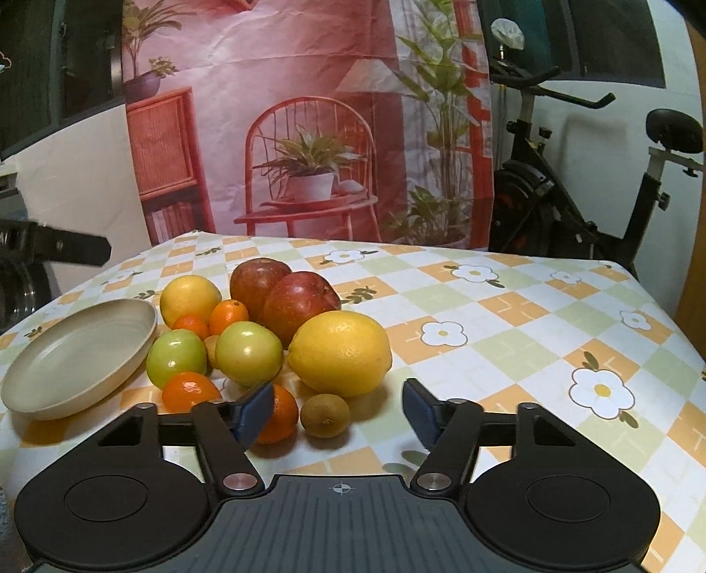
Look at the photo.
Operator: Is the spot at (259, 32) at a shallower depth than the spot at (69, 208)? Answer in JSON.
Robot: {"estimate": true}
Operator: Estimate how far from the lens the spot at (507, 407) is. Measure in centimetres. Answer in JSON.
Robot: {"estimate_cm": 18.2}
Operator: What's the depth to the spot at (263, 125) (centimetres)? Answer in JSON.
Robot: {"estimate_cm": 83.3}
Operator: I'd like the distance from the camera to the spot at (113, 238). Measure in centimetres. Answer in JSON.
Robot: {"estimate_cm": 106.8}
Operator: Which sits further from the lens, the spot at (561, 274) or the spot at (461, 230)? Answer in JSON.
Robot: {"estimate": "spot at (461, 230)"}
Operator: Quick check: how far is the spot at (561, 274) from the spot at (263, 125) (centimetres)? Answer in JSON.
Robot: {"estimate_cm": 85.2}
